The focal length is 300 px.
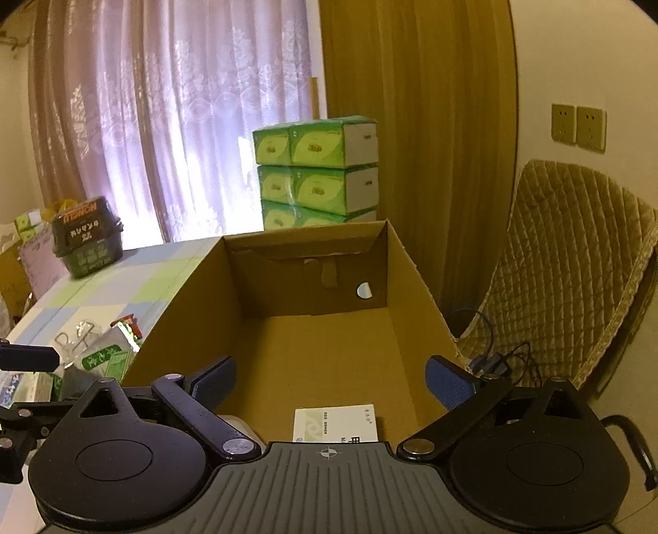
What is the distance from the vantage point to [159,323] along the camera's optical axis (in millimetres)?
203

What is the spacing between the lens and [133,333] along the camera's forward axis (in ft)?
1.227

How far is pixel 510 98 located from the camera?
1.884 ft

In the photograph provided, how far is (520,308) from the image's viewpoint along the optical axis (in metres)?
0.618

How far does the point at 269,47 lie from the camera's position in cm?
111.1

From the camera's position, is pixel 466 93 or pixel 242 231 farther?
pixel 242 231

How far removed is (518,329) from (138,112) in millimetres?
1785

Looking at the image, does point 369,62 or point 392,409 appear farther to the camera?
point 369,62

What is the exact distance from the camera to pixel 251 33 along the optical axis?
3.493ft

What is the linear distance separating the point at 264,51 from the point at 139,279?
1223mm

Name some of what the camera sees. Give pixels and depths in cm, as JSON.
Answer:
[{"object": "white-and-green medicine box", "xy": [335, 423], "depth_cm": 23.9}, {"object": "open cardboard box", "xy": [193, 296], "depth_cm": 26.8}, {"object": "dark basket", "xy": [86, 238], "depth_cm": 56.9}, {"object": "green packet", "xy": [103, 357], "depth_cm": 31.3}]

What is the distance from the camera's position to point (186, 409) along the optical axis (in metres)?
0.067

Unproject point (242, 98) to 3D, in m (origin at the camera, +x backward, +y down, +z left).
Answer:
(-1.245, -0.893, 0.409)

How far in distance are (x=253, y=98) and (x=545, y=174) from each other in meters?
1.284

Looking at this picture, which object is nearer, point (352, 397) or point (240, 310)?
point (352, 397)

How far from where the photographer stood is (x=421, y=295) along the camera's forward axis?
235 millimetres

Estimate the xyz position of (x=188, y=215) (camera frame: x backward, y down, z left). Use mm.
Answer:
(-1512, -375, 749)

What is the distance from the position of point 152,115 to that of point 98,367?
1432mm
